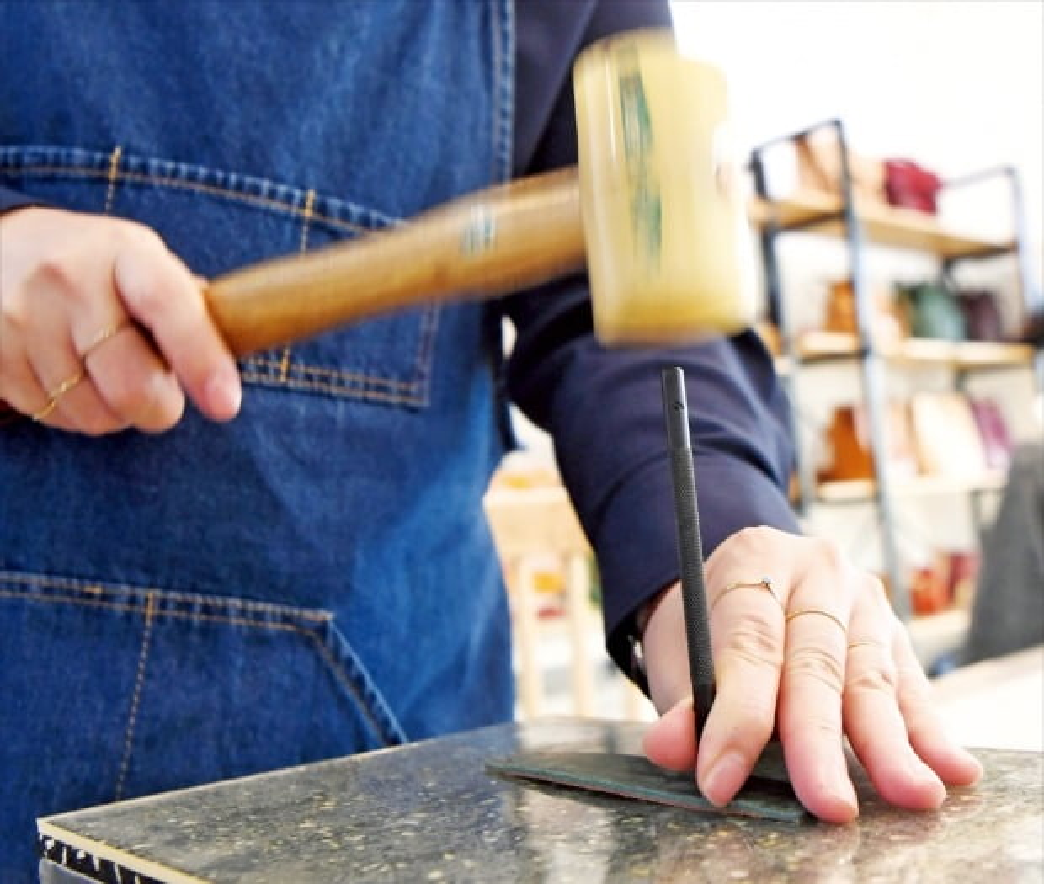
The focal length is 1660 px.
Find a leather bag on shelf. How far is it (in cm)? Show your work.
Pixel: (829, 169)
Endpoints: (795, 147), (883, 189)
Size in pixels = √((883 - 795)² + (189 - 147)²) = 98 px
True size ≈ 15.1 cm
Depth = focal length · true size / size in pixels = 1660 · 15.1 / 98 = 255.8 cm
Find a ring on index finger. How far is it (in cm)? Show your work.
Pixel: (748, 586)
Endpoints: (718, 593), (772, 586)
Size in pixels = √((772 - 718)² + (593 - 586)²) = 54 px
True size ≈ 1.9 cm
Depth = focal length · true size / size in pixels = 1660 · 1.9 / 54 = 58.4 cm
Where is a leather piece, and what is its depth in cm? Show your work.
Pixel: (659, 783)
Endpoints: (487, 763), (810, 817)
Size in pixels = √((810 - 487)² + (817 - 763)²) = 327 px
True size ≈ 11.1 cm
Depth = focal length · true size / size in pixels = 1660 · 11.1 / 327 = 56.3 cm
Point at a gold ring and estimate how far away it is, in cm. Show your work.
Pixel: (820, 613)
Endpoints: (790, 612), (847, 628)
Size in pixels = √((847 - 790)² + (628 - 612)²) = 59 px
True size ≈ 2.1 cm
Depth = focal length · true size / size in pixels = 1660 · 2.1 / 59 = 59.1 cm
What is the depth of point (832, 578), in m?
0.606
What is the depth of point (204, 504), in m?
0.697
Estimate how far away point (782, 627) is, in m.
0.582
